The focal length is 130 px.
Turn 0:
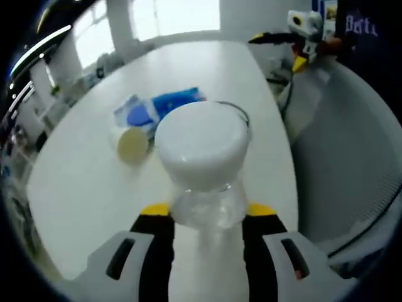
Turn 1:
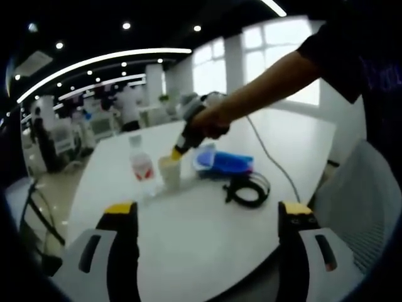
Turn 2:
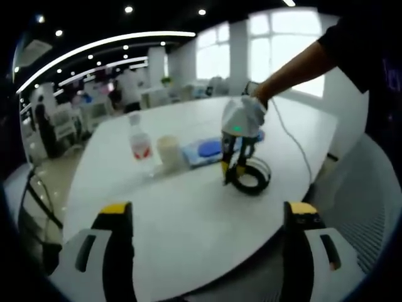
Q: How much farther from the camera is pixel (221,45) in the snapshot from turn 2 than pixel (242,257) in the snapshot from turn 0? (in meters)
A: 2.807
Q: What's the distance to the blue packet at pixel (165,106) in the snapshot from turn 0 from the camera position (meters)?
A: 0.290
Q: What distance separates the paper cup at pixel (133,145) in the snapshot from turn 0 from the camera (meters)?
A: 0.223
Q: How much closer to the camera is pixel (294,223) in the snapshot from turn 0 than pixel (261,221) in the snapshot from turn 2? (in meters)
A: 0.072
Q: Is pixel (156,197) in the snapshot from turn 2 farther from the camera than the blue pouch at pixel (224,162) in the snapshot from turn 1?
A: no
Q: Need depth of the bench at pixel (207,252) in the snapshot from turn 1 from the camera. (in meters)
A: 0.191
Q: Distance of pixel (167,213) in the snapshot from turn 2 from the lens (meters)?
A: 0.248
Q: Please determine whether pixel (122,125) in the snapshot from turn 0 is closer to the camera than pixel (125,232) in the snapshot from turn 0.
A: no
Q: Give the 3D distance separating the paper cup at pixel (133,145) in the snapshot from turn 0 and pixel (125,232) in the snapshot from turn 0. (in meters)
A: 0.193
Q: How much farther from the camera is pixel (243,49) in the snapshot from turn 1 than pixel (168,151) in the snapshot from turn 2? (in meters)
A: 2.150
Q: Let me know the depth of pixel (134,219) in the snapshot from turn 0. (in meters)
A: 0.174
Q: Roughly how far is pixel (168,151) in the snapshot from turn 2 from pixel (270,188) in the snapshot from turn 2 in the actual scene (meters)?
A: 0.281
